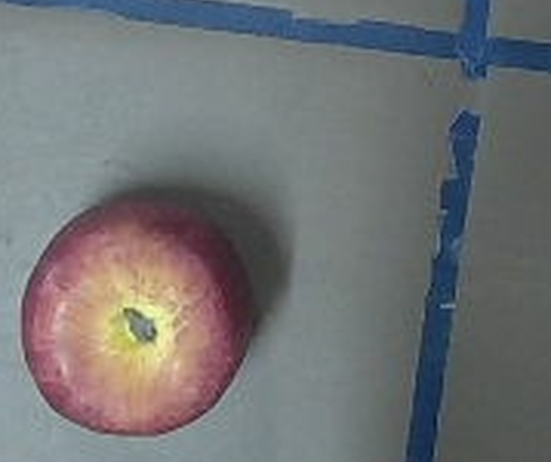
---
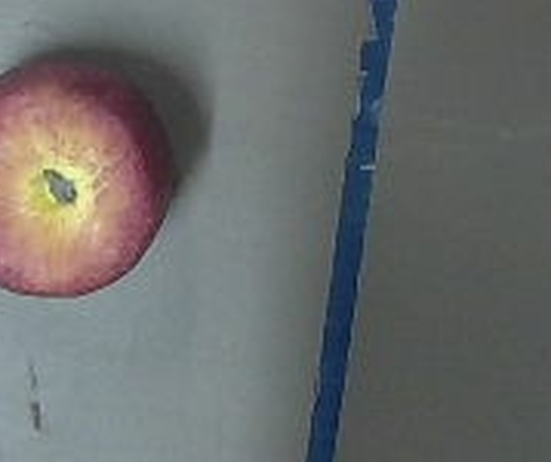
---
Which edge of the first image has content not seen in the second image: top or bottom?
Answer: Top.
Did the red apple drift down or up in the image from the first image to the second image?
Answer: Up.
